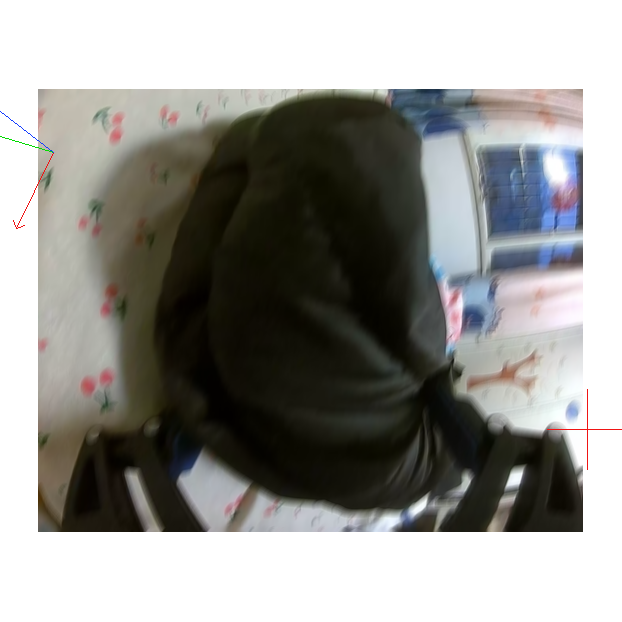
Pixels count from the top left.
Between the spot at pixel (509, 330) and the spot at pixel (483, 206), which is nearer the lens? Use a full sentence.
Weighing the spot at pixel (483, 206) against the spot at pixel (509, 330) for camera distance, the nearer is the spot at pixel (483, 206).
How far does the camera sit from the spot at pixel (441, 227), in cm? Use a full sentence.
The spot at pixel (441, 227) is at a depth of 113.7 cm.
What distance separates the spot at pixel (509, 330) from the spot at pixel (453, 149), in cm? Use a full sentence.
A straight line from the spot at pixel (509, 330) to the spot at pixel (453, 149) would be 128.1 cm long.
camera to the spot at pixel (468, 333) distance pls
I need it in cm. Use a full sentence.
The camera's distance to the spot at pixel (468, 333) comes out to 147.8 cm.
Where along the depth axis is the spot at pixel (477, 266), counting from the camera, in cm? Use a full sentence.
The spot at pixel (477, 266) is at a depth of 122.6 cm.
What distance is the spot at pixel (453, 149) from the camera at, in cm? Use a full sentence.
The spot at pixel (453, 149) lies at roughly 81.6 cm from the camera.
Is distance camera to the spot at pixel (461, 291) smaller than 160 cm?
yes
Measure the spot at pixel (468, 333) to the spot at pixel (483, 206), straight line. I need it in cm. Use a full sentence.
The 3D distance between the spot at pixel (468, 333) and the spot at pixel (483, 206) comes to 91.6 cm.
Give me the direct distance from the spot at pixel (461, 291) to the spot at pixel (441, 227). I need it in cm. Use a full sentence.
The Euclidean distance from the spot at pixel (461, 291) to the spot at pixel (441, 227) measures 36.6 cm.
